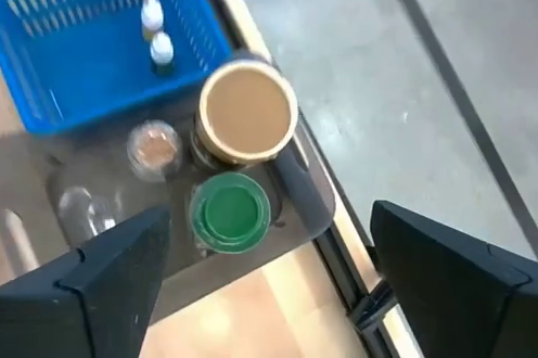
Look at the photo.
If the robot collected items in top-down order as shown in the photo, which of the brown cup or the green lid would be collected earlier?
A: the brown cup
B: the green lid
A
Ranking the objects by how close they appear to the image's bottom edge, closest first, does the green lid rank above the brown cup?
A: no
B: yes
B
